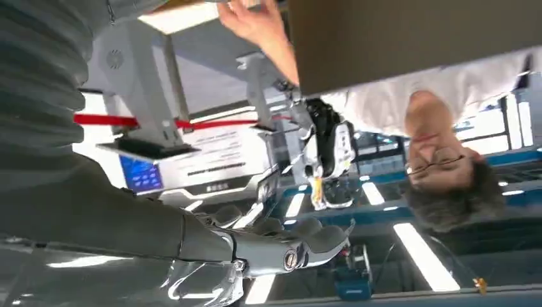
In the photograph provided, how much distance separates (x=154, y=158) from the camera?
4.055ft

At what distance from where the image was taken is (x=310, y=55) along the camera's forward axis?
0.28m

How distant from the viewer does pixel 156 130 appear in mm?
1337

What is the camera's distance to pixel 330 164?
200.4cm

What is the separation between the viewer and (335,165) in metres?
2.00

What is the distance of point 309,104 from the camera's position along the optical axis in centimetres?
205.3
